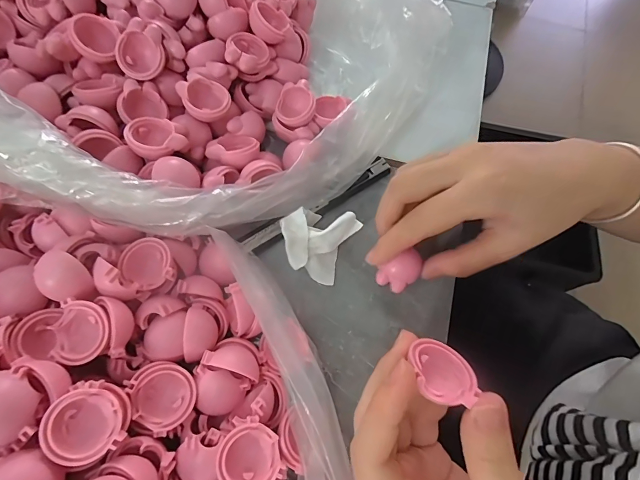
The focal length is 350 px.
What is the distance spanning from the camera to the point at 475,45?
30.7 centimetres

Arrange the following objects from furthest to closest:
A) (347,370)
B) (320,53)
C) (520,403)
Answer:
(520,403) → (320,53) → (347,370)

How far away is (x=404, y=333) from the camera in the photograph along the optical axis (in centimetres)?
16.5

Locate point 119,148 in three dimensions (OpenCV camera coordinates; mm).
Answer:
(-120, -55, 210)

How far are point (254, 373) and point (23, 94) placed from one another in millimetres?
223

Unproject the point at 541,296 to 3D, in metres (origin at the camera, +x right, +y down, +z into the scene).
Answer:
(0.262, 0.067, 0.414)

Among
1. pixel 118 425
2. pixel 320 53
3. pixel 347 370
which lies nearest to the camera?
pixel 118 425

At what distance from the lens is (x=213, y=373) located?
0.18 meters

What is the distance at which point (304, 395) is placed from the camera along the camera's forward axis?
180 millimetres

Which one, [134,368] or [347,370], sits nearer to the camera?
[134,368]

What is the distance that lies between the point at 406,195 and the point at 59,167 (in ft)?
0.62

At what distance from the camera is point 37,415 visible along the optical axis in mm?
151

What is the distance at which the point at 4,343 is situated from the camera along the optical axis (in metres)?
0.16

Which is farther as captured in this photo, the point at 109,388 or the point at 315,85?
the point at 315,85

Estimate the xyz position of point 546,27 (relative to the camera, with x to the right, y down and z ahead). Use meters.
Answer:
(0.894, -0.836, 1.386)

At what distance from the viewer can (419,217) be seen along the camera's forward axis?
0.20 metres

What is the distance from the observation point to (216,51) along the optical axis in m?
0.23

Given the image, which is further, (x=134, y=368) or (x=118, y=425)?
(x=134, y=368)

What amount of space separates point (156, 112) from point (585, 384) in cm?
41.8

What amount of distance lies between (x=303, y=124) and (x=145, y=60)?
0.11m

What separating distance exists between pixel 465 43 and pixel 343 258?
224 mm

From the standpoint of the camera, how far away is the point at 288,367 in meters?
0.19

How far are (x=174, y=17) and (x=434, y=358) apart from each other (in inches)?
10.46
